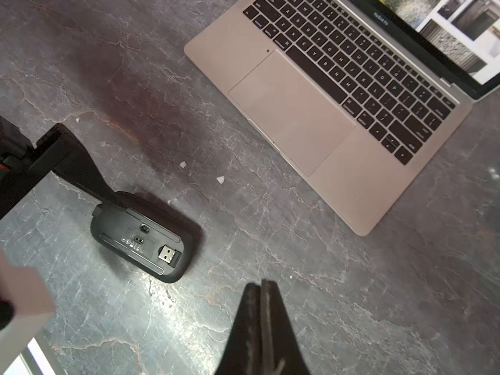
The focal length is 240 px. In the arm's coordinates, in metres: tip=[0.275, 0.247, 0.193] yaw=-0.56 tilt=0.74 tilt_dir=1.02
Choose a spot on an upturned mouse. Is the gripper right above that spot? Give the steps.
Upturned mouse: at (137, 234)
Spot straight below the gripper: (260, 296)
Gap right in the picture: about -0.126 m
Gap up in the picture: about 0.019 m
Picture right, in the arm's axes = (cos(yaw), sin(yaw)) = (cos(-0.56), sin(-0.56)) = (0.847, -0.531)
Picture up, in the arm's axes = (-sin(yaw), cos(yaw)) = (0.531, 0.847)
Move = gap right * picture right + gap up * picture up = -0.126 * (0.847, -0.531) + 0.019 * (0.531, 0.847) = (-0.097, 0.083) m
New position = tip + move = (0.275, 0.247) + (-0.097, 0.083) = (0.178, 0.330) m
Length of the move = sqrt((-0.097)^2 + 0.083^2) = 0.128 m
Lined up (within 0.02 m)? 0.128 >= 0.02, so no
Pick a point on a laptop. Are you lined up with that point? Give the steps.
Laptop: at (295, 109)
Spot straight below the gripper: (260, 296)
Gap right in the picture: about 0.040 m
Gap up in the picture: about 0.156 m
Picture right, in the arm's axes = (cos(yaw), sin(yaw)) = (cos(-0.56), sin(-0.56)) = (0.847, -0.531)
Picture up, in the arm's axes = (-sin(yaw), cos(yaw)) = (0.531, 0.847)
Move = gap right * picture right + gap up * picture up = 0.040 * (0.847, -0.531) + 0.156 * (0.531, 0.847) = (0.117, 0.111) m
New position = tip + move = (0.275, 0.247) + (0.117, 0.111) = (0.392, 0.358) m
Length of the move = sqrt(0.117^2 + 0.111^2) = 0.161 m
Lined up (within 0.02 m)? 0.161 >= 0.02, so no
